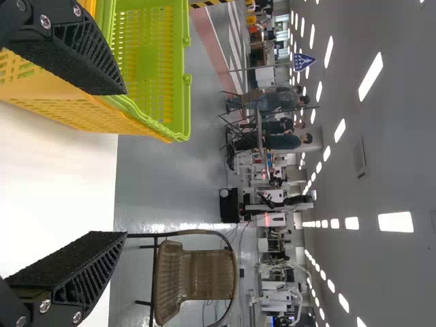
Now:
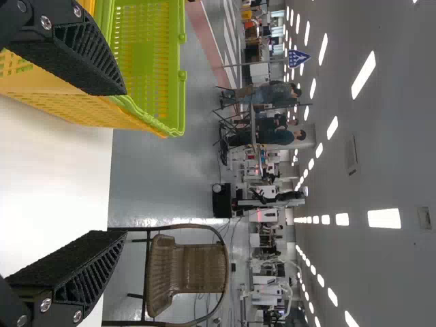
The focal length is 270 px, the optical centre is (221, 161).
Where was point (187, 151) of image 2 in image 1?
[194, 156]
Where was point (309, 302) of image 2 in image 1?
[320, 308]
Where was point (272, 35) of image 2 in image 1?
[276, 39]
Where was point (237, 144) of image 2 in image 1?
[244, 148]
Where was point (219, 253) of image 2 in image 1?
[227, 258]
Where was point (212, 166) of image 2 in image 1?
[218, 171]
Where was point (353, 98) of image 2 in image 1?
[361, 100]
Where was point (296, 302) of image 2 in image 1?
[306, 308]
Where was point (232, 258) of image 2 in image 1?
[240, 263]
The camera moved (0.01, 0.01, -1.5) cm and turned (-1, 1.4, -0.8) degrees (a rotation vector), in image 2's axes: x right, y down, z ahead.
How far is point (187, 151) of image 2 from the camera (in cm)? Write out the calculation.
Match in image 1: (194, 156)
Lens distortion: small
Without the rotation = (194, 156) rotated by (1, -1.4, 0.8) degrees = (187, 151)
Shift in x = 187 - 187 = 0 px, too small to triangulate
Estimated depth ≈ 350.9 cm
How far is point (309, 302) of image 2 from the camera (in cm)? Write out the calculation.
Match in image 1: (320, 308)
Lens distortion: small
Without the rotation = (320, 308) rotated by (1, -1.4, 0.8) degrees = (310, 302)
Shift in x = 310 - 309 = 1 px, too small to triangulate
Estimated depth ≈ 775.2 cm
